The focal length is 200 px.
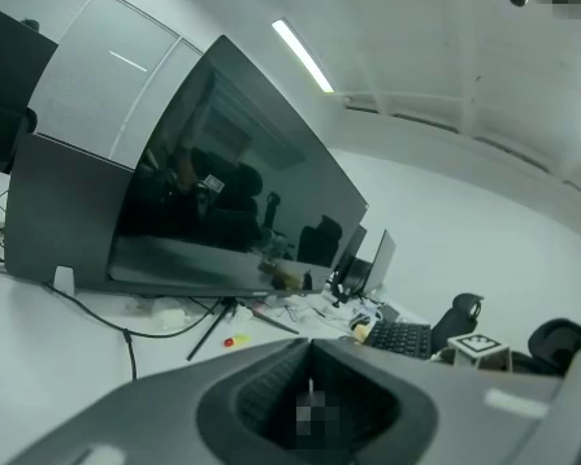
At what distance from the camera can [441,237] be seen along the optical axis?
2223mm

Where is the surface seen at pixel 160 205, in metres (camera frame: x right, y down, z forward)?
(-0.171, -0.036, 0.235)

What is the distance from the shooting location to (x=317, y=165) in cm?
40.2

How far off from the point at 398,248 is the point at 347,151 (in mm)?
1953

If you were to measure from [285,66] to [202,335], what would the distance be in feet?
12.02

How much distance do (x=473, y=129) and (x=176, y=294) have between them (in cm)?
390.7

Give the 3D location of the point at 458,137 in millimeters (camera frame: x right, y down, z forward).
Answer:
(2678, -1608, 2366)

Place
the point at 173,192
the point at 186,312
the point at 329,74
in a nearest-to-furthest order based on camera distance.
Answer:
the point at 173,192, the point at 186,312, the point at 329,74

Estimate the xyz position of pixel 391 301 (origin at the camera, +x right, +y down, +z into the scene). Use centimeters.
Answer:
(84.7, 58.6, 145.6)

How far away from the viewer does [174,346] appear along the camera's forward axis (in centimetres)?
30.5

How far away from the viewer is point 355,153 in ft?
10.56

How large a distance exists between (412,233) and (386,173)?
3.480 ft

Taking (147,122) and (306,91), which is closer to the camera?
(147,122)

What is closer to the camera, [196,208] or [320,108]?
[196,208]

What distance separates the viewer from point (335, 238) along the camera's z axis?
1.943ft

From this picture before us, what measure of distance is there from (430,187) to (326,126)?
231.1cm

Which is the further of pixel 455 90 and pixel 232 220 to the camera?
pixel 455 90

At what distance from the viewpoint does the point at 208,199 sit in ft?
0.91

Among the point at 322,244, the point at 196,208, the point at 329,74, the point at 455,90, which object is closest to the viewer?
the point at 196,208

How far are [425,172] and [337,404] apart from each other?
3348mm

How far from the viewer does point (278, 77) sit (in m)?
2.67

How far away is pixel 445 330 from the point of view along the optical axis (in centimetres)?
99.4

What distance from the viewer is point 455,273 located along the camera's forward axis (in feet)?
6.63
